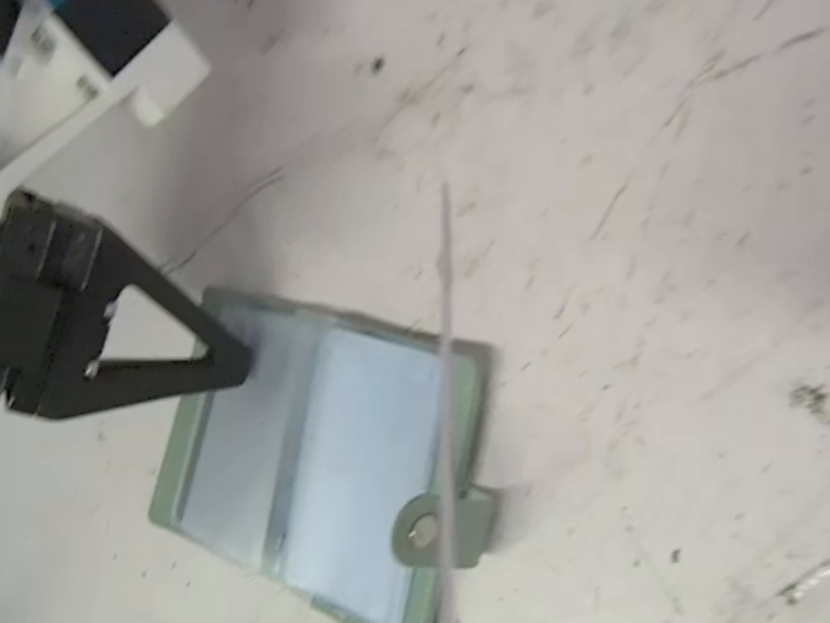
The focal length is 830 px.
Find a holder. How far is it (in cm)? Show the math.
Pixel: (344, 452)
Opposite edges: (288, 587), (355, 316)
Span in the image = √((355 − 288)² + (587 − 316)²) = 279 px
Actual span ≈ 10.6 cm
Distance = focal length × actual span / span in the image = 830 × 10.6 / 279 = 31.5 cm
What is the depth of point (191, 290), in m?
0.39
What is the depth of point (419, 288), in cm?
30.5
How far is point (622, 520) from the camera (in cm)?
25.3
